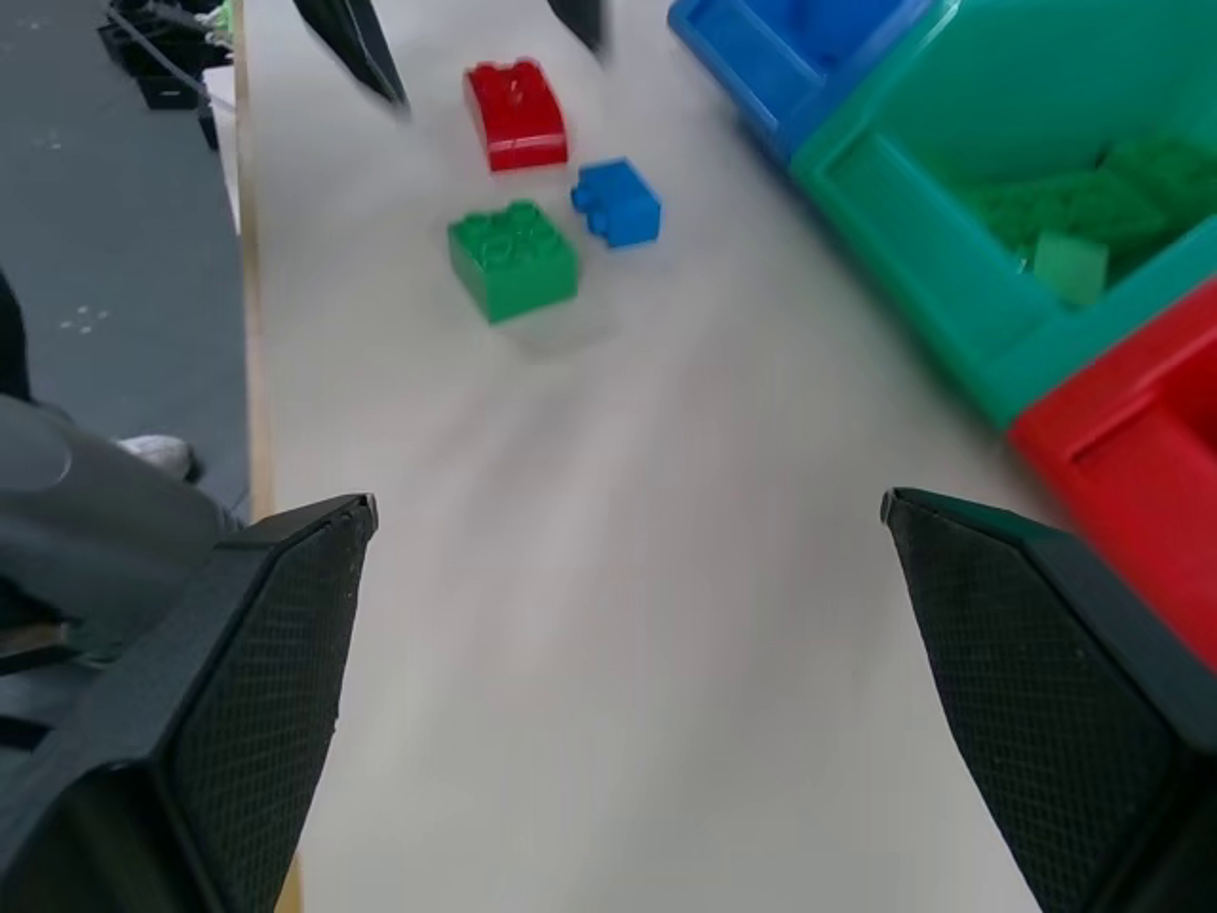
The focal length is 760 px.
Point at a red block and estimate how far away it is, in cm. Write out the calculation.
Location: (514, 105)
Endpoints: (477, 122), (557, 106)
Apparent size = sqrt((557 - 477)**2 + (122 - 106)**2) = 82 px
Real size ~ 3.3 cm
Depth = focal length * real size / apparent size = 760 * 3.3 / 82 = 30.6 cm
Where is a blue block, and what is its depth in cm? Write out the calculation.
Location: (611, 194)
Endpoints: (587, 228), (644, 182)
Apparent size = sqrt((644 - 587)**2 + (228 - 182)**2) = 73 px
Real size ~ 2.5 cm
Depth = focal length * real size / apparent size = 760 * 2.5 / 73 = 26.0 cm
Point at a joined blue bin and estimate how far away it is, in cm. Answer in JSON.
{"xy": [788, 58], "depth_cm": 26.4}
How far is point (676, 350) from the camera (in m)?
0.24
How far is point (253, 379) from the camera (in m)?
0.22
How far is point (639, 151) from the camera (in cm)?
30.9
